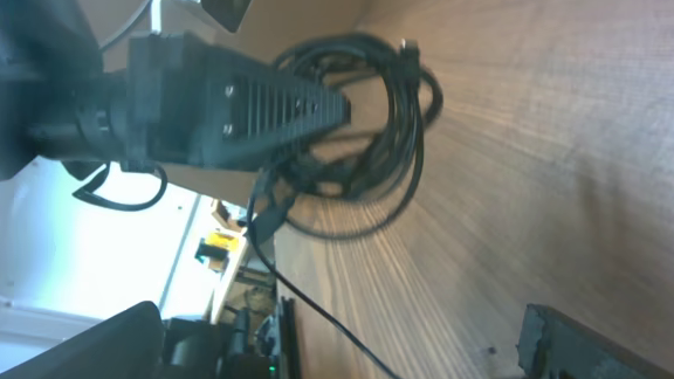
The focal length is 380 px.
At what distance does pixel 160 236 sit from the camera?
2.358m

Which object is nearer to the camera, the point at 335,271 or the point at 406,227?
the point at 406,227

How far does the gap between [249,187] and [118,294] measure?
1.998 metres

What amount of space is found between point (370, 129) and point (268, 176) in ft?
1.096

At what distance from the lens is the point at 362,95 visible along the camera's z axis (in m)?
0.626

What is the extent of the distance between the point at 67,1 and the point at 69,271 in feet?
8.692

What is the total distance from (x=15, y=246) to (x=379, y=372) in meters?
2.717

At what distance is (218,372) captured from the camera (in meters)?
0.440

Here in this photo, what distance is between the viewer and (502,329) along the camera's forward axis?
21.6cm

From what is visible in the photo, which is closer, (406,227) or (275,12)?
(406,227)

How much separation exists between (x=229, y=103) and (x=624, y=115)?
8.04 inches

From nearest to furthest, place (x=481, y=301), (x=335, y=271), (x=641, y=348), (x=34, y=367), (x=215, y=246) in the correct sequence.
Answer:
(x=34, y=367), (x=641, y=348), (x=481, y=301), (x=335, y=271), (x=215, y=246)

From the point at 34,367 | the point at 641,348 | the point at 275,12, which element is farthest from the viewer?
the point at 275,12

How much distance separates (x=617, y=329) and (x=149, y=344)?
0.593 ft

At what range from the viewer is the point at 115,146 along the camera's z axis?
8.64 inches

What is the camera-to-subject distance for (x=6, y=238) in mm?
2225

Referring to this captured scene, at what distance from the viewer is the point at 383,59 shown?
0.197 metres

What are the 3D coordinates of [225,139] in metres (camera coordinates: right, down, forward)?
(-0.059, -0.027, 0.203)

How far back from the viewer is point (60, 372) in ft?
0.208

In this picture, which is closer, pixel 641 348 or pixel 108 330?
pixel 108 330

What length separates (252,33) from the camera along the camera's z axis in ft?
2.617

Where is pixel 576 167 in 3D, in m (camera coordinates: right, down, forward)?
(0.132, -0.012, 0.204)

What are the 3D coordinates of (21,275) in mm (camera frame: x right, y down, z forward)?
(-1872, 510, 2294)
